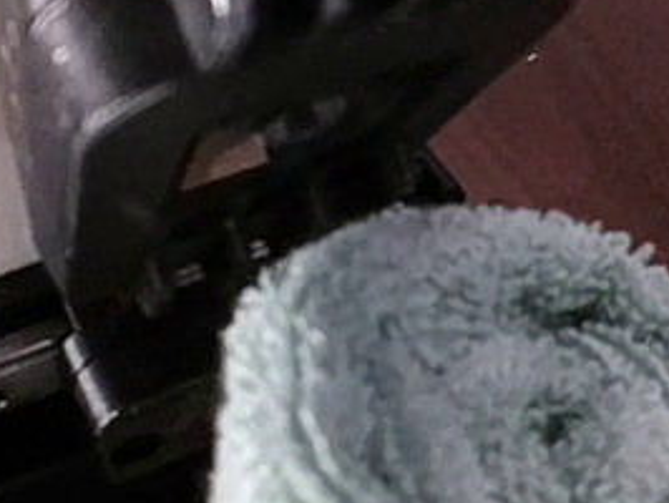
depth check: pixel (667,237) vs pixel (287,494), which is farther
Pixel (667,237).

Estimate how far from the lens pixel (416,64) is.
6.4 centimeters.

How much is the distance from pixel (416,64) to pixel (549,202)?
26.7 centimeters.

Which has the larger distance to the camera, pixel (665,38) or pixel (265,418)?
Pixel (665,38).

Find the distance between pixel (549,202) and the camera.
32.1 centimeters.

